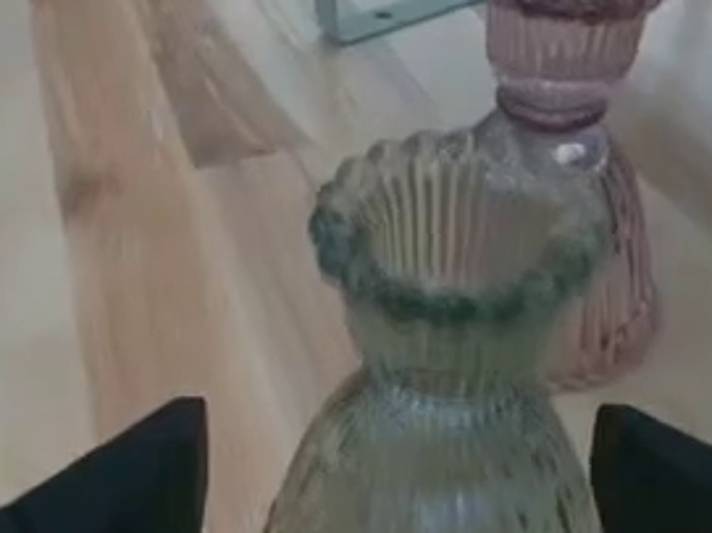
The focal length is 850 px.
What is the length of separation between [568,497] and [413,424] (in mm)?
33

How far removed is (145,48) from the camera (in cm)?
33.2

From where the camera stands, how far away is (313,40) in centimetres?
33.3

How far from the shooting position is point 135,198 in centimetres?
26.1

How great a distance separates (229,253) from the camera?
240 mm

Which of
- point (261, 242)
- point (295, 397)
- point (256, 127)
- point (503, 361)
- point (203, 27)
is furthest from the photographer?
point (203, 27)

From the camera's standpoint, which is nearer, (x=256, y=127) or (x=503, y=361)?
(x=503, y=361)

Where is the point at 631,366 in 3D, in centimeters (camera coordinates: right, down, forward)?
(6.5, 2.4, 20.4)

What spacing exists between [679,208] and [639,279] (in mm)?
47

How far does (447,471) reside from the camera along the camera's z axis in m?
0.13

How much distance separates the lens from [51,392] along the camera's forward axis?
0.20m

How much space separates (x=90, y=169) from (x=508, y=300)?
19.5cm

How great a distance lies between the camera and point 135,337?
217mm

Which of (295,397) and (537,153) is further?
(295,397)

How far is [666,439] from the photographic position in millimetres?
90

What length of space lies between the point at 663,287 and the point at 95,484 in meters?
0.18

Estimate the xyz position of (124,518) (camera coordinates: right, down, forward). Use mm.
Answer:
(-20, 22, 73)

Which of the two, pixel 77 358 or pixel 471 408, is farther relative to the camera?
pixel 77 358

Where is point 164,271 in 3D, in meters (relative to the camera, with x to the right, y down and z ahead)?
(-0.053, 0.002, 0.235)

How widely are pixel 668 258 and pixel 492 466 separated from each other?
122 mm

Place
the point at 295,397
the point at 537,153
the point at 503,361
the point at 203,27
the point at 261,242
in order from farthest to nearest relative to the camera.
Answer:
the point at 203,27 → the point at 261,242 → the point at 295,397 → the point at 537,153 → the point at 503,361

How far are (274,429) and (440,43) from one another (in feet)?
0.61

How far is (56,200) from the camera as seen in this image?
262 millimetres
